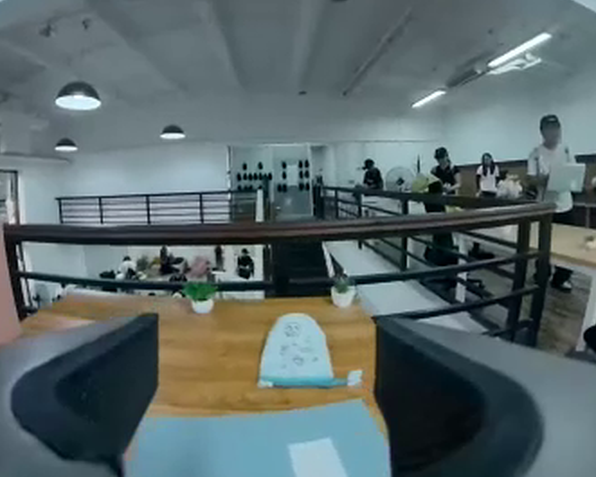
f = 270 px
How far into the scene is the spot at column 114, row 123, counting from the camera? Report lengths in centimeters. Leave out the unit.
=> 548.5
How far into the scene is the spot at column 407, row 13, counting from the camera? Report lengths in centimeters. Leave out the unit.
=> 279.8
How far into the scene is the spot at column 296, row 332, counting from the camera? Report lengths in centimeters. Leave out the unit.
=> 60.9
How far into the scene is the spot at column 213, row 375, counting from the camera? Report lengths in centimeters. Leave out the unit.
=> 52.9
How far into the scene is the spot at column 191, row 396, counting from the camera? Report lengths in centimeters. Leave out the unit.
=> 46.3
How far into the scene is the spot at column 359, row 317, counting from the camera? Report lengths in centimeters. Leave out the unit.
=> 77.0
